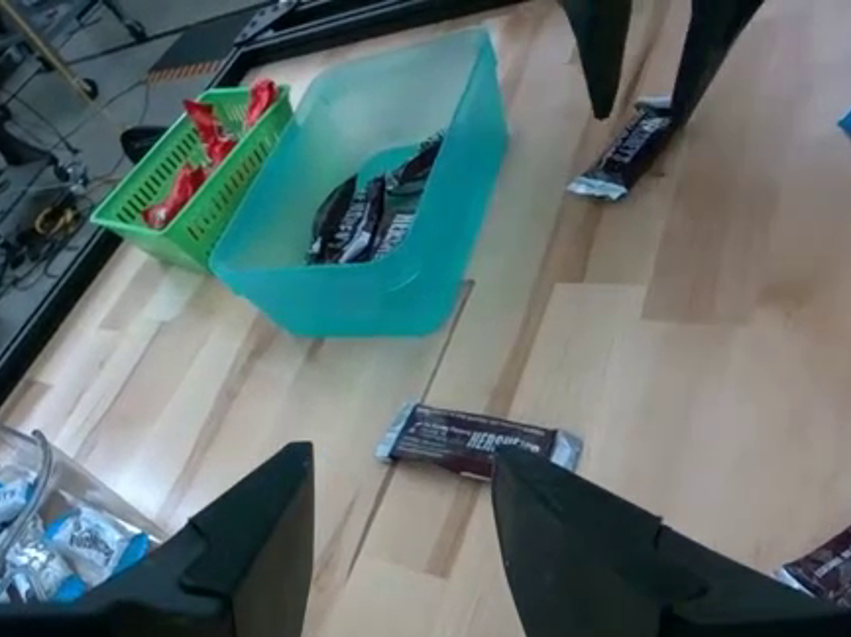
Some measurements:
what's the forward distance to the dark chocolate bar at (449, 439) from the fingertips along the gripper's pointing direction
~15.6 centimeters.
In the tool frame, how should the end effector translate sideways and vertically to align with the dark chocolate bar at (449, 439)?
3.4 centimeters to the right, 7.4 centimeters down.
